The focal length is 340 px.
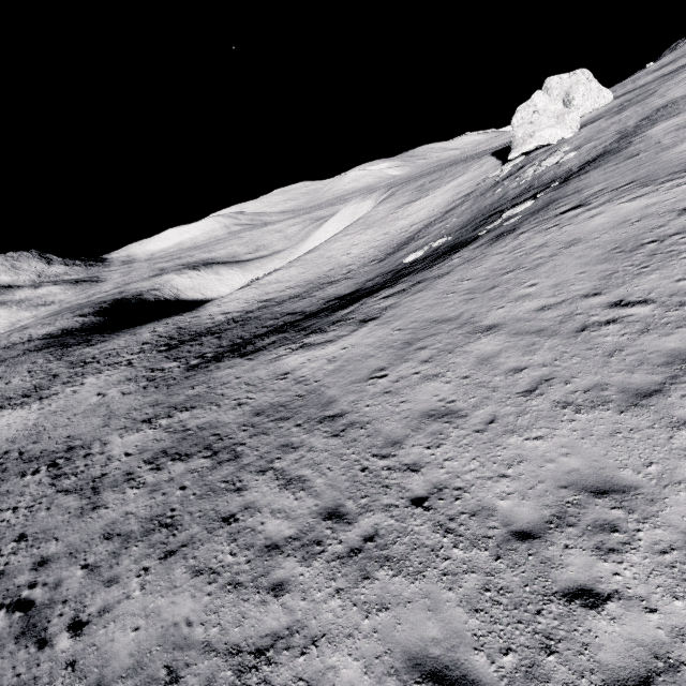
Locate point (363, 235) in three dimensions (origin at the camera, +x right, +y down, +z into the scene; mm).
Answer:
(3411, -17578, 55969)

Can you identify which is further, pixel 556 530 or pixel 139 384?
pixel 139 384

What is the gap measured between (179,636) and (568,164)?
35986 millimetres

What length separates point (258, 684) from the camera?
6.12 meters

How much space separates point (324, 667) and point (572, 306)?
1161cm

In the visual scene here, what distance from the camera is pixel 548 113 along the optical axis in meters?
39.3

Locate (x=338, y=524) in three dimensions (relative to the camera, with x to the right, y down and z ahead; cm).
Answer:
(-12, 442, 834)

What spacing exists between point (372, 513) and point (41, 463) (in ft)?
73.4

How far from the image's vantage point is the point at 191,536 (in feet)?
33.3

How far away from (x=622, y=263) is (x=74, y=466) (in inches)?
1034

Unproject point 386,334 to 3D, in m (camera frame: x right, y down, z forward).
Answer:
(2.07, -0.38, 16.36)

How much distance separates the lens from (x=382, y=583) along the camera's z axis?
6.71m

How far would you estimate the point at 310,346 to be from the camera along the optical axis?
2069 cm

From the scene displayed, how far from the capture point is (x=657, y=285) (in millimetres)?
10016

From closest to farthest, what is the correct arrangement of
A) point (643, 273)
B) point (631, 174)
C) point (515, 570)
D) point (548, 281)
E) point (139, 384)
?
point (515, 570), point (643, 273), point (548, 281), point (631, 174), point (139, 384)

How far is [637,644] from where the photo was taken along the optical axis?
460 centimetres

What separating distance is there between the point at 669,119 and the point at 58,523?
136 feet

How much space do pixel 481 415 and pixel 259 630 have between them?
7031 millimetres

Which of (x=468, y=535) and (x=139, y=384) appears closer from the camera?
(x=468, y=535)

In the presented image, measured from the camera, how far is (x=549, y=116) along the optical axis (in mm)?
38906

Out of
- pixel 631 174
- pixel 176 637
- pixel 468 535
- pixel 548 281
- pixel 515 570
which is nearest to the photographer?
pixel 515 570

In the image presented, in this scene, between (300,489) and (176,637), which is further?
(300,489)

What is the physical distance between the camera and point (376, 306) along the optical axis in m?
21.4
